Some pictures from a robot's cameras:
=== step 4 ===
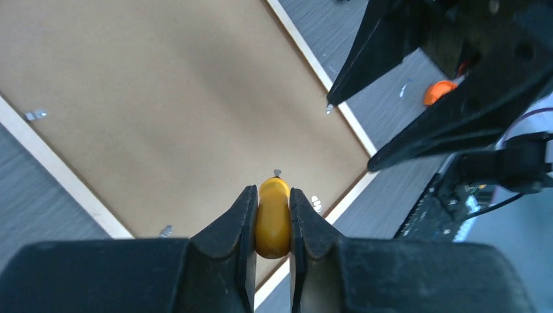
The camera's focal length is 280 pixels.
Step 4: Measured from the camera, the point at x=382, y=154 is 18.6 cm away.
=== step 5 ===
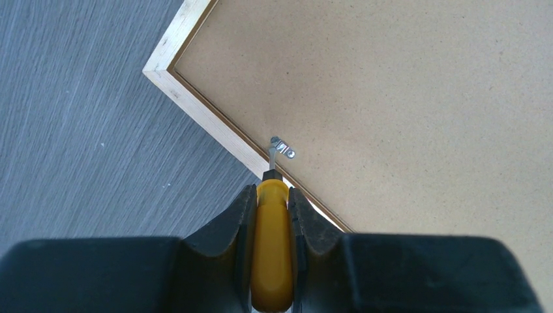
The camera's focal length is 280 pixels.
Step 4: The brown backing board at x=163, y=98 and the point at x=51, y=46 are 11.4 cm apart.
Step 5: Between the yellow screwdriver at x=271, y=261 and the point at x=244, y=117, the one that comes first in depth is the yellow screwdriver at x=271, y=261.
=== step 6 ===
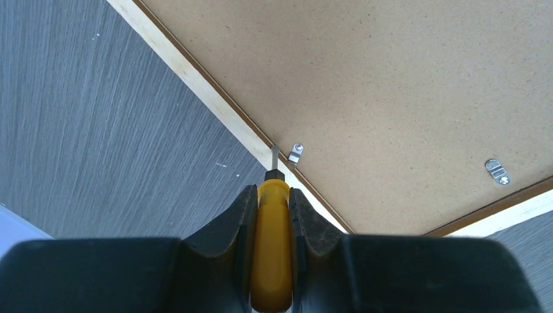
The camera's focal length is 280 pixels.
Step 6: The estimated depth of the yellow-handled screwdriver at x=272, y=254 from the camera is 9.5 cm.
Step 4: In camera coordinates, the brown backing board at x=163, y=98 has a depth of 32.1 cm.
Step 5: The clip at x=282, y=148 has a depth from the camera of 21.6 cm.
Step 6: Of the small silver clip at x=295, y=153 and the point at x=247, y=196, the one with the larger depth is the small silver clip at x=295, y=153.
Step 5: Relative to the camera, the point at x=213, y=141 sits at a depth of 23.6 cm.
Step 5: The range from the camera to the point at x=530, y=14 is 16.1 cm.
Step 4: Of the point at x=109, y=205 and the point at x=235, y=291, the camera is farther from the point at x=109, y=205.
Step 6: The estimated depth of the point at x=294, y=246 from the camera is 8.9 cm.
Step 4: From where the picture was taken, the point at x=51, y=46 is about 28.1 cm away.
